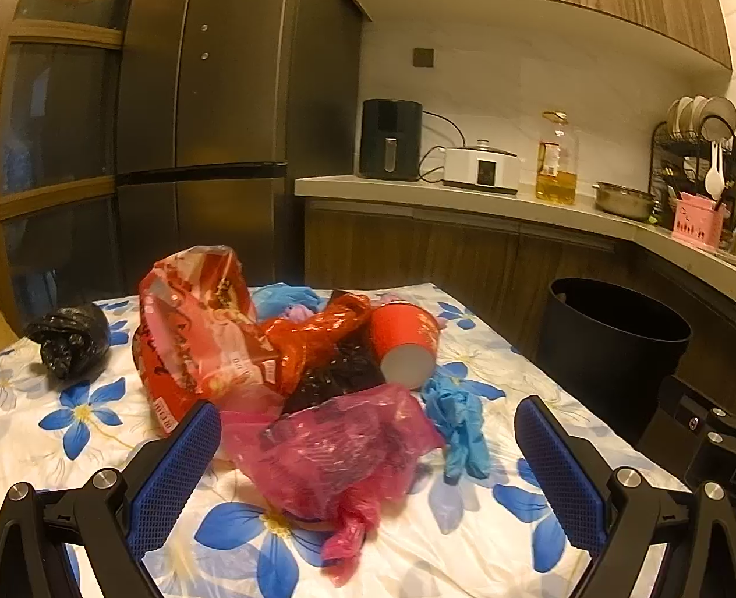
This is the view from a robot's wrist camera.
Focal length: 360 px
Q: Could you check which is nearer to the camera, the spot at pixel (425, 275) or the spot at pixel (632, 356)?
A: The spot at pixel (632, 356).
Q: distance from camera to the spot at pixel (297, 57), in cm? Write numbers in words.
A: Eighty-four centimetres.
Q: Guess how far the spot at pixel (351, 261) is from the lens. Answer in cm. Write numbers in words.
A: One hundred six centimetres.
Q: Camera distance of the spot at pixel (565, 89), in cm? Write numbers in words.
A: One hundred fifteen centimetres.
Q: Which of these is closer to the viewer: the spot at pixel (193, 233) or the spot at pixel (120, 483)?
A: The spot at pixel (120, 483).
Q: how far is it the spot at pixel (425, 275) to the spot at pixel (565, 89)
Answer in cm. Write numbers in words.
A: One hundred six centimetres.
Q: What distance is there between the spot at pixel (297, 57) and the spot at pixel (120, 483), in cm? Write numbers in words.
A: One hundred eight centimetres.
